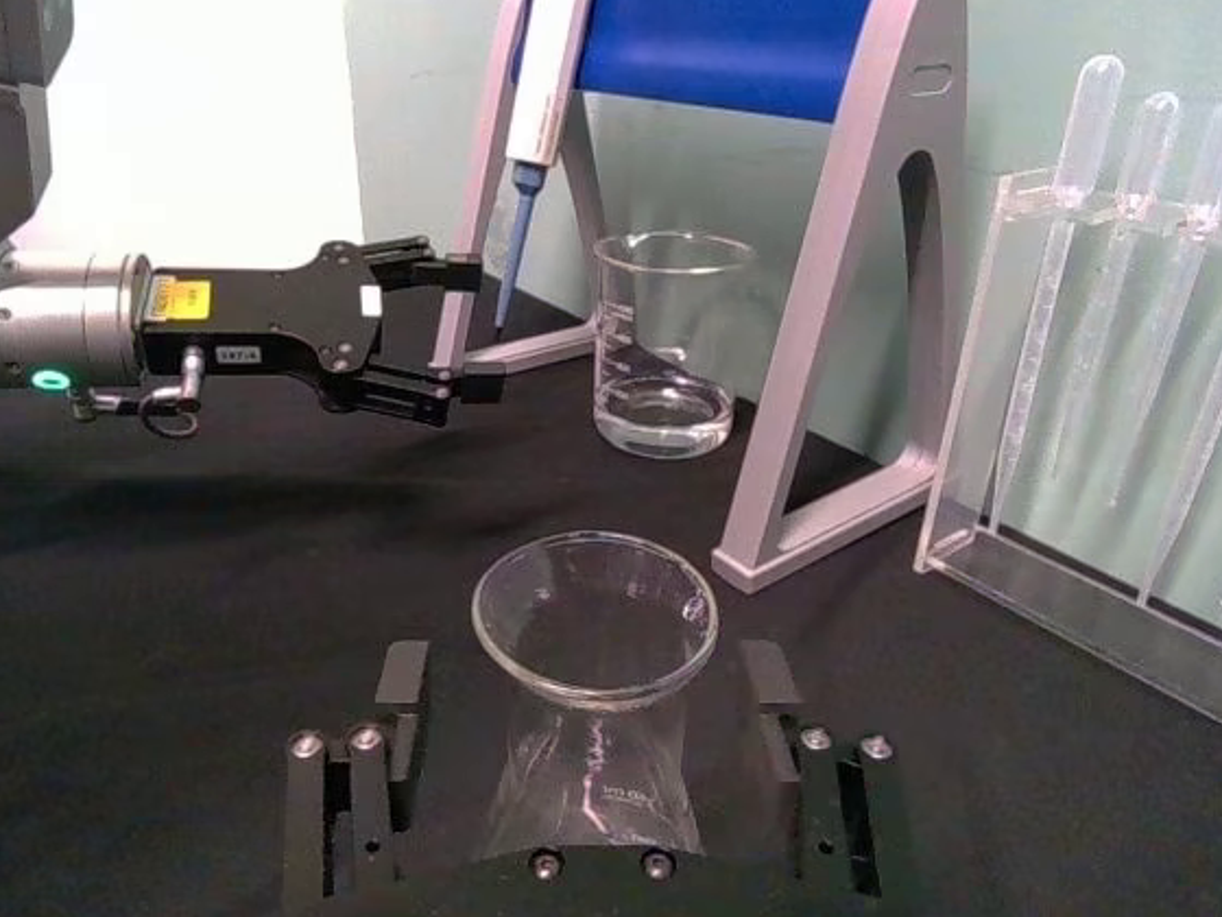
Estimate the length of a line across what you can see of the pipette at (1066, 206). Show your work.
True size ≈ 18.5 cm
Opposite edges: (995, 480), (1106, 55)
Apparent size = √((1106 − 995)² + (480 − 55)²) = 439 px
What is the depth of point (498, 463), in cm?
50.2
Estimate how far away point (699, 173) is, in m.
0.587
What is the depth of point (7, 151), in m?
0.282
